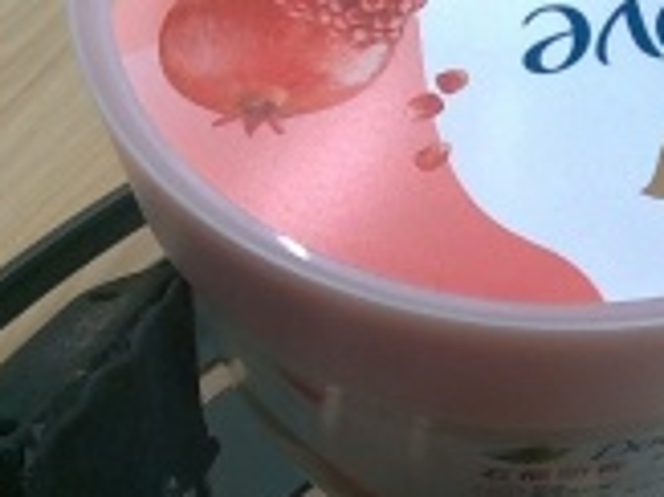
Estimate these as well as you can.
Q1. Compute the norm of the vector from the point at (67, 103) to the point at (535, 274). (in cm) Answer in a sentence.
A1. From the point at (67, 103) to the point at (535, 274) it is 24.0 centimetres.

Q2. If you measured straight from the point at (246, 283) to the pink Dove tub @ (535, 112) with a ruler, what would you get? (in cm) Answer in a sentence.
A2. The 3D distance between the point at (246, 283) and the pink Dove tub @ (535, 112) comes to 2.7 centimetres.

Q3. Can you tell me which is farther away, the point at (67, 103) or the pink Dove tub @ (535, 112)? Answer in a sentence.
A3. Comparing how far the point at (67, 103) and the pink Dove tub @ (535, 112) are from the camera, the farther is the point at (67, 103).

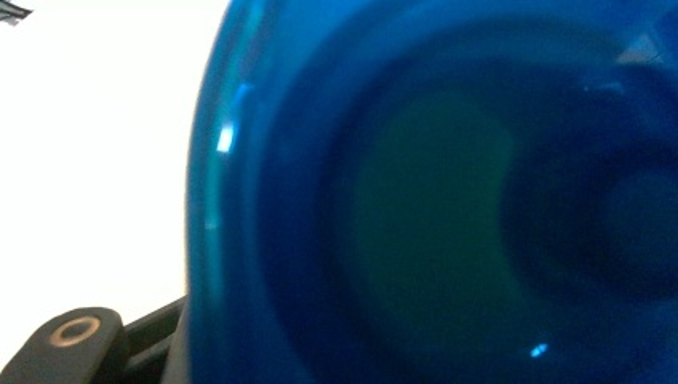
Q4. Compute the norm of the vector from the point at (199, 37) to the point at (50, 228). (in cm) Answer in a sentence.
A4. From the point at (199, 37) to the point at (50, 228) it is 17.0 centimetres.

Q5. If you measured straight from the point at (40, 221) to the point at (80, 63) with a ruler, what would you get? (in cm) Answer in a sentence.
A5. The 3D distance between the point at (40, 221) and the point at (80, 63) comes to 11.9 centimetres.

